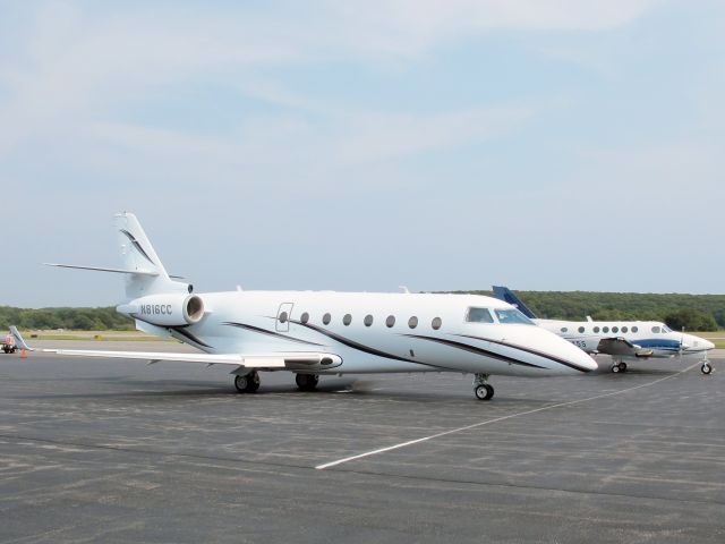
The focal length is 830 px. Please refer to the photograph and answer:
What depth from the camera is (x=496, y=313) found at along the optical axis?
789 inches

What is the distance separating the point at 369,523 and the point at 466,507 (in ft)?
3.90

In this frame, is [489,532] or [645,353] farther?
[645,353]

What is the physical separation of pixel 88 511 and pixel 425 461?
453 cm

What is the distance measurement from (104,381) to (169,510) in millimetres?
21073

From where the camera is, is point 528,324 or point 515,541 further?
point 528,324

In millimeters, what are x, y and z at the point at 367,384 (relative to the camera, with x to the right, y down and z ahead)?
(160, 3530, 26047)

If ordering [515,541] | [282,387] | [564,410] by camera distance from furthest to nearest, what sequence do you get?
[282,387] > [564,410] > [515,541]

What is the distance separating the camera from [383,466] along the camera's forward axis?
10.5m

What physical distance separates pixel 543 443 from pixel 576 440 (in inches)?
30.5

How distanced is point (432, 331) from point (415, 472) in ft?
34.2

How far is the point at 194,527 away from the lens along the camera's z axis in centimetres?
732

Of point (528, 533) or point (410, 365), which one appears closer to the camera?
point (528, 533)

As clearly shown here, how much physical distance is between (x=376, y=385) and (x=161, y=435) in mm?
12807

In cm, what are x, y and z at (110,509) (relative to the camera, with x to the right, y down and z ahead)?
(-243, 229, 802)

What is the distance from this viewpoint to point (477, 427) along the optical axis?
14664 mm

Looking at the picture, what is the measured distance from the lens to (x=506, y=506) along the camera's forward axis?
326 inches

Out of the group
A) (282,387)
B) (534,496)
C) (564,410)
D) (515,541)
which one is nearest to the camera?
(515,541)

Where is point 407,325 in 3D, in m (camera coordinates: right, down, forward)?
(1.12, 1.35, 20.88)

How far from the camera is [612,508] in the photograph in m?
8.18

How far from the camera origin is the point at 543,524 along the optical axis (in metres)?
7.51

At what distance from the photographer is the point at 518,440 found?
514 inches

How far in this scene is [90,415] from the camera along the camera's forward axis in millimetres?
16531
